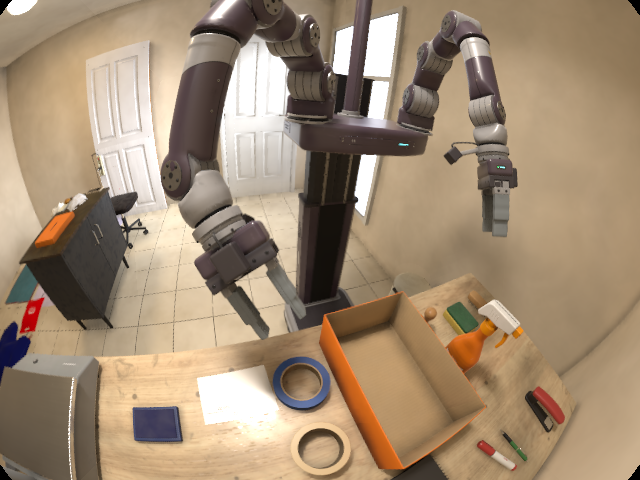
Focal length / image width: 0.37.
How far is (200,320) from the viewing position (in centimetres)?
139.7

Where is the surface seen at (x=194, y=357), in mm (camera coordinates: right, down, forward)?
(-276, 258, 423)

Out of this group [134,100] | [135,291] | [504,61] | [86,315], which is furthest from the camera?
[134,100]

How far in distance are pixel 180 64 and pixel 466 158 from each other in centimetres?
274.7

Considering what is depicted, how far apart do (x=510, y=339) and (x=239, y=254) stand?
76.1cm

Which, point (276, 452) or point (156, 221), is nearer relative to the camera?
point (276, 452)

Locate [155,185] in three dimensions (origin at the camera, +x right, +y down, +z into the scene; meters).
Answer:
(-1.940, -0.643, 2.258)

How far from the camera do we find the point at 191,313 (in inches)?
56.21

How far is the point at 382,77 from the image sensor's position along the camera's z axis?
1.459 metres

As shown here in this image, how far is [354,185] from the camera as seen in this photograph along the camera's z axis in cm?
94.7

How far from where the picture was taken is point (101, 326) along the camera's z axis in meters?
1.136

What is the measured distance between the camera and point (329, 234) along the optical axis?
3.456 ft

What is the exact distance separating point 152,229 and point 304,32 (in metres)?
2.578

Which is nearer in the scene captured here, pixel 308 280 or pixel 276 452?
pixel 276 452

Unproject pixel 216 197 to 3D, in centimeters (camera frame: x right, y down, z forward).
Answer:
(-11.8, -4.9, 24.8)

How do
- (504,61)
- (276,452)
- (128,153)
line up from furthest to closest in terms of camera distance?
(128,153) > (504,61) > (276,452)

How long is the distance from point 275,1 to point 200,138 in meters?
0.233

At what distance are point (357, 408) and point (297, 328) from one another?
2.943 feet

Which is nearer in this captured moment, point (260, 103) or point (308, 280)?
point (308, 280)

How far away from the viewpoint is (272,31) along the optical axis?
27.1 centimetres

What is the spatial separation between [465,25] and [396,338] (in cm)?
75.6

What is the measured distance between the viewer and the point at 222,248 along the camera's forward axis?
236 mm

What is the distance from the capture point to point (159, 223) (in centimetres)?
223.0
